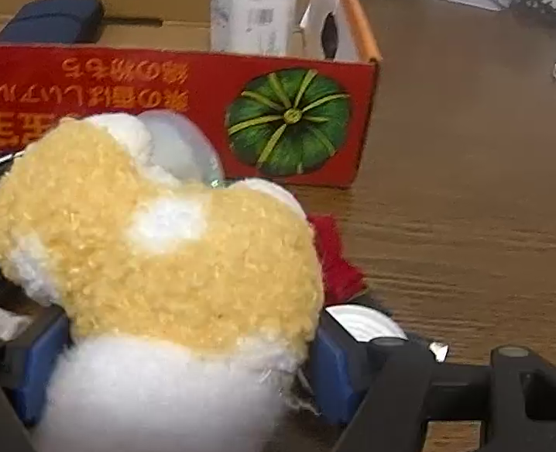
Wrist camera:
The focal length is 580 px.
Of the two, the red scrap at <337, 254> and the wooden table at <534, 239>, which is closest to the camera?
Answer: the red scrap
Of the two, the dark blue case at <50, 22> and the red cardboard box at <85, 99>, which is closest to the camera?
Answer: the red cardboard box
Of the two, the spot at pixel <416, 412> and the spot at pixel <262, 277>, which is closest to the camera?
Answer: the spot at pixel <416, 412>
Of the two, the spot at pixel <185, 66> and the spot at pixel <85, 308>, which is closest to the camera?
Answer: the spot at pixel <85, 308>
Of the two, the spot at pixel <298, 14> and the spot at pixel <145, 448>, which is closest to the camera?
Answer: the spot at pixel <145, 448>
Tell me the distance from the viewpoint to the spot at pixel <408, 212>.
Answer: 11.7 in
